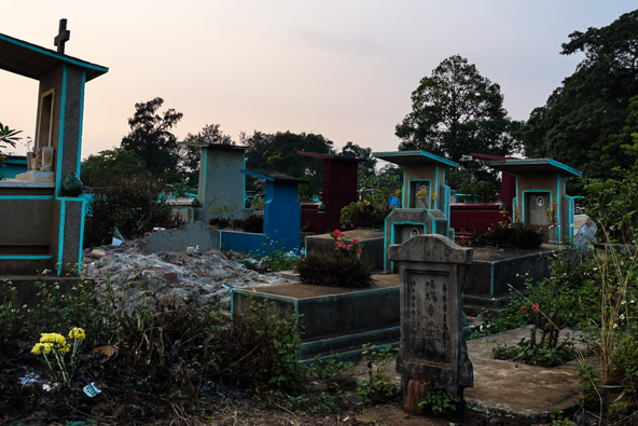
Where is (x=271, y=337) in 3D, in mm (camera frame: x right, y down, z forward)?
(-408, 1040, 5319)

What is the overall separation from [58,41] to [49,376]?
510cm

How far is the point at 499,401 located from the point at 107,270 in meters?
7.33

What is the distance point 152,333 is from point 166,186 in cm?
1266

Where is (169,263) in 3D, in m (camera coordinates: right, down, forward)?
(-2.79, 0.93, 11.59)

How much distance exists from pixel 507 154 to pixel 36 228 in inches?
1427

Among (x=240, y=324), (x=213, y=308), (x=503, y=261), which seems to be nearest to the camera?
(x=240, y=324)

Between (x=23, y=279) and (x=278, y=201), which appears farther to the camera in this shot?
(x=278, y=201)

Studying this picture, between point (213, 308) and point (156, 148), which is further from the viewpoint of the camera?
point (156, 148)

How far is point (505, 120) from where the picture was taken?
4039cm

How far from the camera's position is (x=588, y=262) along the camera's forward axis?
787 cm

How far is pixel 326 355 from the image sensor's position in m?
7.01

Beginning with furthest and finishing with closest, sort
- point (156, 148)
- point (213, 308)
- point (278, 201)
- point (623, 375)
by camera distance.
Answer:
point (156, 148) > point (278, 201) > point (213, 308) > point (623, 375)

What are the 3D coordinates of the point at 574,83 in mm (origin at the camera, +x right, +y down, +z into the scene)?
(13744, -6966, 32877)

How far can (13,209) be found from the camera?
24.5 ft

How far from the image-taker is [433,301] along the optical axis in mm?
4970

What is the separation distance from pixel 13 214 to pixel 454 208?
691 inches

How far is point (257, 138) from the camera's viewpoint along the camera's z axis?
6190 centimetres

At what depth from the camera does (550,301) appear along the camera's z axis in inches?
307

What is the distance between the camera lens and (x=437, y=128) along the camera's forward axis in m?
41.4

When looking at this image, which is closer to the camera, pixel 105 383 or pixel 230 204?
pixel 105 383

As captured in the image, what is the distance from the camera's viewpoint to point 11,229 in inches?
294

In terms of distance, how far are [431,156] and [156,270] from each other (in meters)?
6.23
